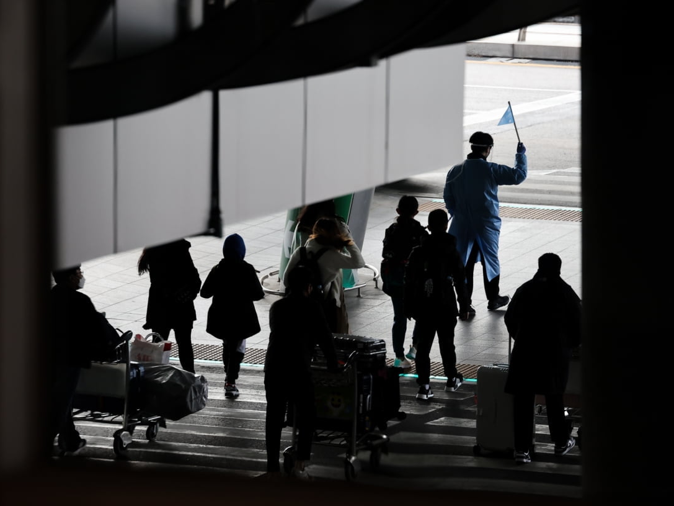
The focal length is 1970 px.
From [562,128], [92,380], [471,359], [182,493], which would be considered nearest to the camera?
[182,493]

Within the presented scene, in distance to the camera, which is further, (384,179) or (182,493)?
(384,179)

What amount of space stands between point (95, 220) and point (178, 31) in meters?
0.88

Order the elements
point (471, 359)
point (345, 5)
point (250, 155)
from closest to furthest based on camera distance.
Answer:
point (345, 5) < point (250, 155) < point (471, 359)

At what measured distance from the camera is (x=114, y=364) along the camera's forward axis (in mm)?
14353

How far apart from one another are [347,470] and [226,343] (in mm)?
3669

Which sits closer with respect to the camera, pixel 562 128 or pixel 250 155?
pixel 250 155

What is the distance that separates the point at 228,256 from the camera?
16.4 metres

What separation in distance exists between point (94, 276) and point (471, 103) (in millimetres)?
22737

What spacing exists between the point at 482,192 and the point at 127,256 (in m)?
9.39

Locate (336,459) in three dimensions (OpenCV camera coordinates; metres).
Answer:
(0.00, 1.50, 14.37)

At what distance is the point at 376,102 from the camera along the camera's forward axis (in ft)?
36.5

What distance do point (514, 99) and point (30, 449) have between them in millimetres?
47350

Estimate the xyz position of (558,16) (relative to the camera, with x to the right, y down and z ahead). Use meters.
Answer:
(0.98, -1.04, 8.66)

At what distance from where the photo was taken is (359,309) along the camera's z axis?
75.1ft

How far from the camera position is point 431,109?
40.7 ft

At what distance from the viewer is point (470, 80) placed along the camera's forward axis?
5528cm

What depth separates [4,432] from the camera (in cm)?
265

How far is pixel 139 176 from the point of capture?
881 centimetres

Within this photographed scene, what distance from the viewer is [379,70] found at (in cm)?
1024

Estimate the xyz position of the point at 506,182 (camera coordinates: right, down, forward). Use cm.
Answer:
(181, -75, 2101)

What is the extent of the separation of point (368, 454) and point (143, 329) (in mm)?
8060
